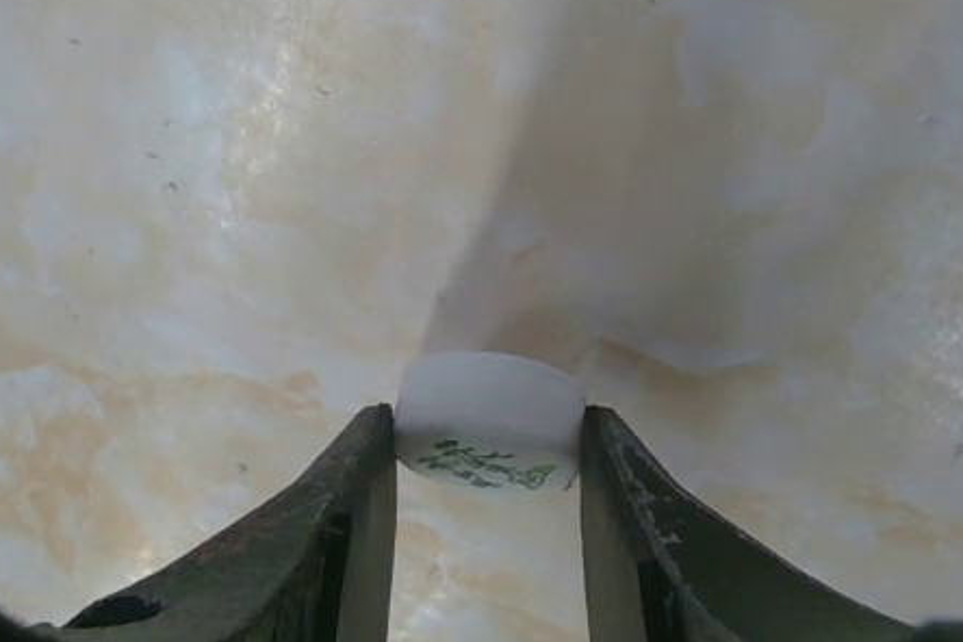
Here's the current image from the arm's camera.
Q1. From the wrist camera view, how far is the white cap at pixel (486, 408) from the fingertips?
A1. 15 millimetres

